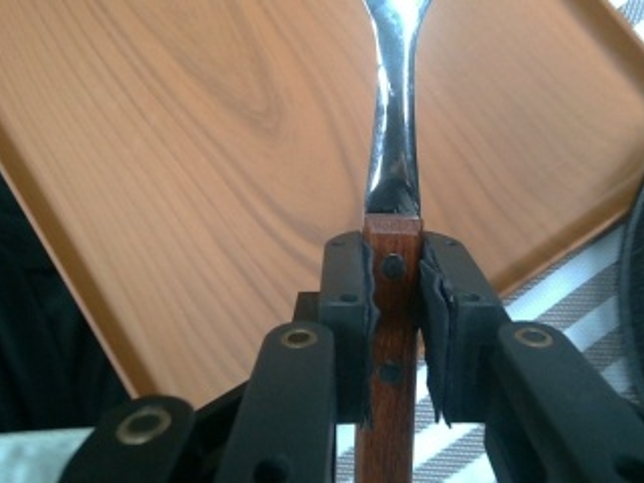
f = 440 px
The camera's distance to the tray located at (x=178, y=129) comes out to 21.9 cm.
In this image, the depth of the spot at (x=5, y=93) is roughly 23.5 cm.
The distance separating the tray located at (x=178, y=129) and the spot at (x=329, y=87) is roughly 7.7 cm.
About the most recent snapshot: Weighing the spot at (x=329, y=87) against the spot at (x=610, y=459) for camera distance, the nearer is the spot at (x=610, y=459).
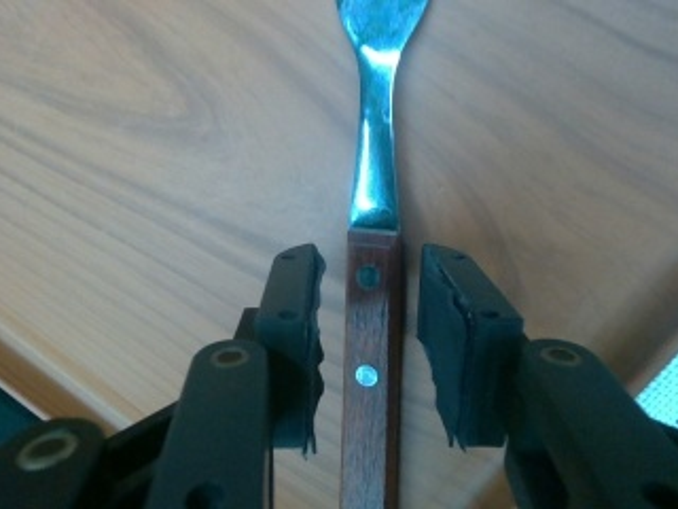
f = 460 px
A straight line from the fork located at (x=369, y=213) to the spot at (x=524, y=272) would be 4.4 cm long.
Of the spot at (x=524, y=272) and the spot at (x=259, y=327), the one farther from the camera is the spot at (x=524, y=272).
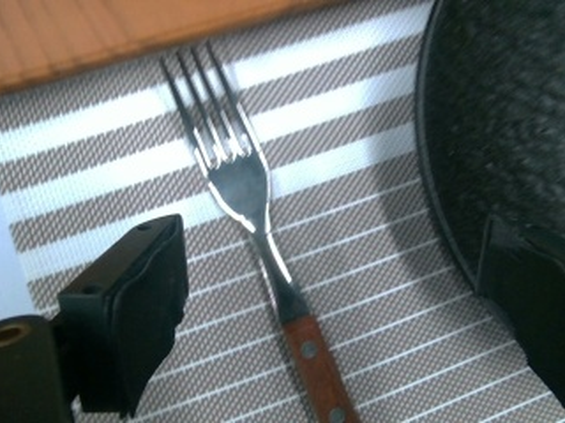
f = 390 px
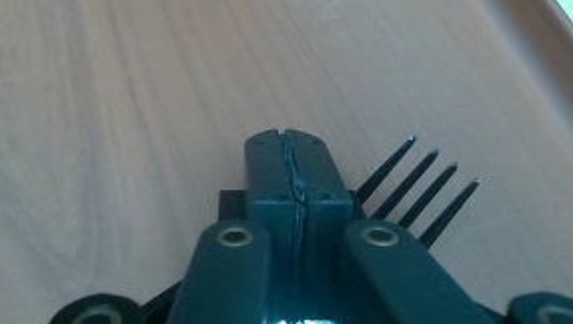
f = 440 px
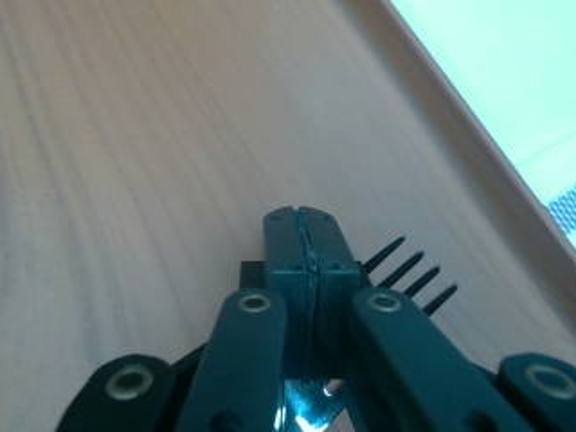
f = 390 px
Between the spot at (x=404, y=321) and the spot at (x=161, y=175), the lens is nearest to the spot at (x=404, y=321).
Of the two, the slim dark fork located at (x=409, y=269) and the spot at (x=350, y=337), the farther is the slim dark fork located at (x=409, y=269).
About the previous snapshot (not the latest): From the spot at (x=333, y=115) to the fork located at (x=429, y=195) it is 3.4 cm.
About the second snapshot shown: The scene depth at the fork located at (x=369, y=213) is 9.6 cm.
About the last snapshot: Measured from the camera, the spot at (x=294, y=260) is 7.8 cm away.
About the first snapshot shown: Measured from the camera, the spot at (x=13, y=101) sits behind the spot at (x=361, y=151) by 3.2 cm.
